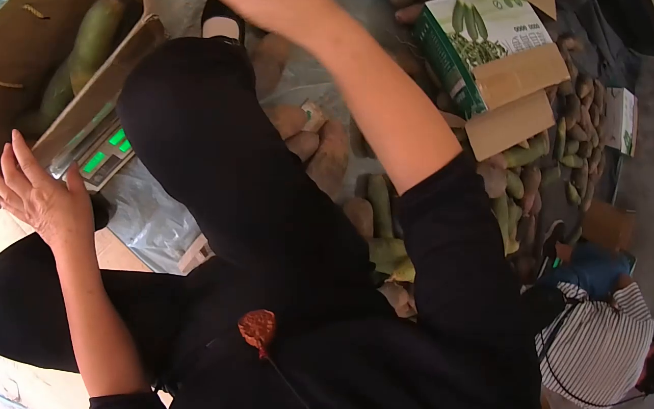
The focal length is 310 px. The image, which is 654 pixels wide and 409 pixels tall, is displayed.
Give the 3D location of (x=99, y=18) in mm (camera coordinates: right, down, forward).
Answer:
(-252, -223, 243)

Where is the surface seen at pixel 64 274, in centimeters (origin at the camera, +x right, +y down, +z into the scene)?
(-27.0, 7.7, 23.5)

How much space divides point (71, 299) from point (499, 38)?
0.878m

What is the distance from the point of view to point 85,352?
23.4 centimetres

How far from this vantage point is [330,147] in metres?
0.649

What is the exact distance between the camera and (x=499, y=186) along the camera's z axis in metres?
0.694

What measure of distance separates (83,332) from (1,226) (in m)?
0.584

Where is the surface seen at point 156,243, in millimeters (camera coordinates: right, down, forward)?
(-385, 92, 634)

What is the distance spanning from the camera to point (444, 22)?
21.82 inches

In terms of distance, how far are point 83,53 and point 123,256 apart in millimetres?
498

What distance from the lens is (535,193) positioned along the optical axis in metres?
0.880

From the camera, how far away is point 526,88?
55.6cm

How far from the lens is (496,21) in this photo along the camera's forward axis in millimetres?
556

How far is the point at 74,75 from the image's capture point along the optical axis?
291 mm

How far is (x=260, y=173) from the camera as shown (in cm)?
29.1

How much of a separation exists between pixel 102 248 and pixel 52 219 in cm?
45.8
